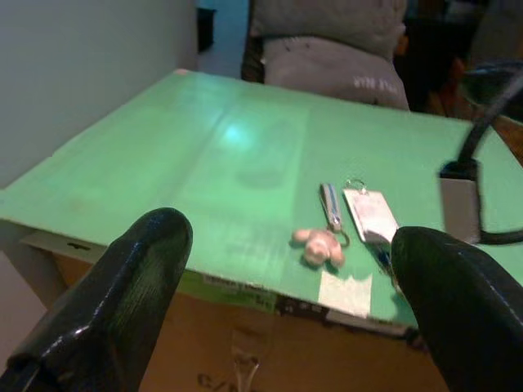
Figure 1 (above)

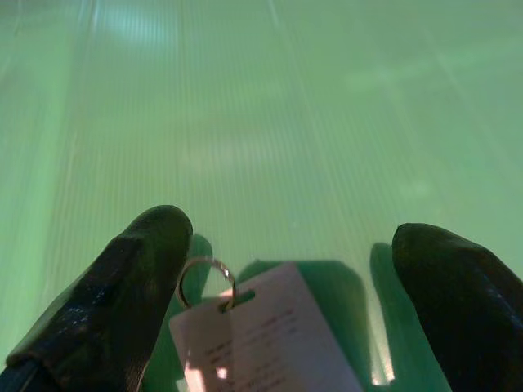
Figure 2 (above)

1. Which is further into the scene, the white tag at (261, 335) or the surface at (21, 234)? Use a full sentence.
Ranking the white tag at (261, 335) and the surface at (21, 234) by depth, the farther comes out as the surface at (21, 234).
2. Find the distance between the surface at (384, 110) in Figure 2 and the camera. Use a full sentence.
The depth at the surface at (384, 110) in Figure 2 is 164 millimetres.
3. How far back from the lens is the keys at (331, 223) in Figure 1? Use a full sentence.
Relative to the camera, the keys at (331, 223) in Figure 1 sits at a depth of 353 millimetres.
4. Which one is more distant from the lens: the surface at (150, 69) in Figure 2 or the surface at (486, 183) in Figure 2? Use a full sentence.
Ranking the surface at (150, 69) in Figure 2 and the surface at (486, 183) in Figure 2 by depth, the farther comes out as the surface at (150, 69) in Figure 2.
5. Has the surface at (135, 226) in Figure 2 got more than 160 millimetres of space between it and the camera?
nope
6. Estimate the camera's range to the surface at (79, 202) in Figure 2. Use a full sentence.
As far as I can tell, the surface at (79, 202) in Figure 2 is 157 millimetres from the camera.
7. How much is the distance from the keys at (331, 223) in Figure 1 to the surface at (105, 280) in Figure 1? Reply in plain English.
Straight-line distance, the keys at (331, 223) in Figure 1 to the surface at (105, 280) in Figure 1: 307 millimetres.
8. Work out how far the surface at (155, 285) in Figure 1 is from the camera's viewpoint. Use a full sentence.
The z-distance from the camera to the surface at (155, 285) in Figure 1 is 76 millimetres.
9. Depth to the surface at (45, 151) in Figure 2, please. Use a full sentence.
The distance between the lens and the surface at (45, 151) in Figure 2 is 177 millimetres.
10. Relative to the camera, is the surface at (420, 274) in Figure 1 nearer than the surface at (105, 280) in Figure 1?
nope
